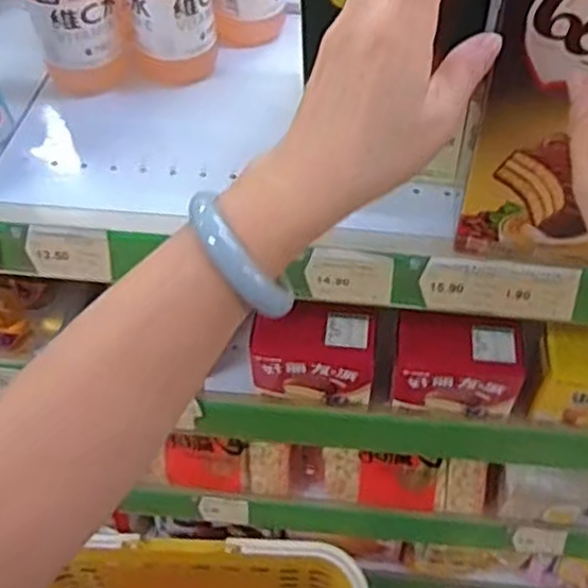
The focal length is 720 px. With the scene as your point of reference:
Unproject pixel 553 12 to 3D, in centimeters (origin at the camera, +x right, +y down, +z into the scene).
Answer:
(12.5, -13.6, 32.9)

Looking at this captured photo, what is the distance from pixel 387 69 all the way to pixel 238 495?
681 millimetres

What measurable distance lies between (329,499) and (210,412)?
0.23 m

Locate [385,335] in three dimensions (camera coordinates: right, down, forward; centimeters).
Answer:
(8.3, 3.6, 64.4)

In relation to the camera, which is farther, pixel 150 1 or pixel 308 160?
pixel 150 1

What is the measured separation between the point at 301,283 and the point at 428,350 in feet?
0.57

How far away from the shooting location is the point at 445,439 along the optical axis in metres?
0.75

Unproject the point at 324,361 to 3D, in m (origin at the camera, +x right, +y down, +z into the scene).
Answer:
(0.028, 0.056, 0.623)

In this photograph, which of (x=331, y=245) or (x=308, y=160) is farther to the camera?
(x=331, y=245)

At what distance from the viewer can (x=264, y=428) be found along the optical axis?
0.73 m

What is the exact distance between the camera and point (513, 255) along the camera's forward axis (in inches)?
18.45

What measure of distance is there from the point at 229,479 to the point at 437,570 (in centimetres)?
37.3

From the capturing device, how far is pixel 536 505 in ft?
2.64

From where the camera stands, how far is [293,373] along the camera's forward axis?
63.7 cm

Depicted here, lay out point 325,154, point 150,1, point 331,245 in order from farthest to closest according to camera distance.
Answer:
point 150,1
point 331,245
point 325,154

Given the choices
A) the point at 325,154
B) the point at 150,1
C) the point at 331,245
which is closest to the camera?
the point at 325,154

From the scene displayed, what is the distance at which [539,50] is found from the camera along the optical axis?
1.130ft

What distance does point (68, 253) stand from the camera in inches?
20.21

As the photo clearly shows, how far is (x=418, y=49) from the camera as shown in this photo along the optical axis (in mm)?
294

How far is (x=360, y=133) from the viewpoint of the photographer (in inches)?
11.72

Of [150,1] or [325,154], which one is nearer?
[325,154]

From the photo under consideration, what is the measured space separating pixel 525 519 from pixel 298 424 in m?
0.31

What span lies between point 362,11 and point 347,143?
0.06 meters
